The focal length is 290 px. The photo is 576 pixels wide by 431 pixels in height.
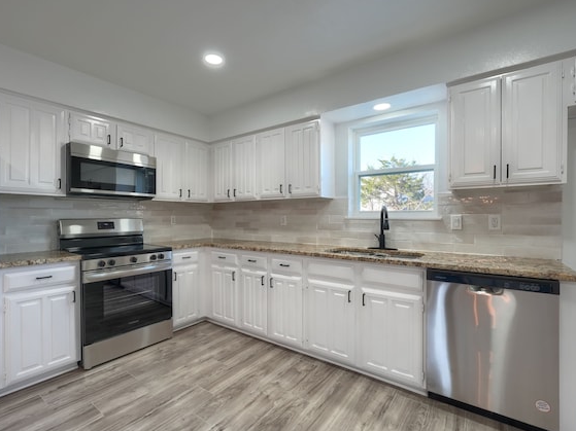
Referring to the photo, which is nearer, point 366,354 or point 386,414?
point 386,414

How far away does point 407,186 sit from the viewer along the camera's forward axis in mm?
2917

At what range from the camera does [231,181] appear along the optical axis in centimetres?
375

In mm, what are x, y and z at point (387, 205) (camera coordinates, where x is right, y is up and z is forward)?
(1032, 107, 3019)

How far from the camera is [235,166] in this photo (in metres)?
3.71

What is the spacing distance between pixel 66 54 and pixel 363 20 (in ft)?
7.97

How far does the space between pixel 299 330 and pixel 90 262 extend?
1.96 meters

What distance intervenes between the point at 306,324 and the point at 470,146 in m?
2.00

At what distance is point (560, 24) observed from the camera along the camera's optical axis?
1904mm

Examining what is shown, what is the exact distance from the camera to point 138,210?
347 cm

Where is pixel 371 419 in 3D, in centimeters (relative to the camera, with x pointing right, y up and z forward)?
(53, -132, 187)

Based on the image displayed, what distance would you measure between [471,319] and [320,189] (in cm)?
169

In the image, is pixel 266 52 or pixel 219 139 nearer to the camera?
pixel 266 52

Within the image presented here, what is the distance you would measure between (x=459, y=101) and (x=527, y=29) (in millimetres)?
544

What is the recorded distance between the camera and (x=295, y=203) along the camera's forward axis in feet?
11.6

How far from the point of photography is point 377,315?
7.48 feet

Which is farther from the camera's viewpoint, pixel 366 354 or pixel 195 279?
pixel 195 279

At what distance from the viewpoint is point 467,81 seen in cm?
224

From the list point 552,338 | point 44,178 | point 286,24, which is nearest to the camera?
point 552,338

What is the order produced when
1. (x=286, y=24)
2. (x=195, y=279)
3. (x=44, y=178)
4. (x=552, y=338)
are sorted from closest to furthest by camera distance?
(x=552, y=338)
(x=286, y=24)
(x=44, y=178)
(x=195, y=279)

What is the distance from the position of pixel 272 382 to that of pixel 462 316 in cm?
147

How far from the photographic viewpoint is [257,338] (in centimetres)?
305

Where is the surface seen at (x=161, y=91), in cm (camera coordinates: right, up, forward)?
(-141, 139, 311)
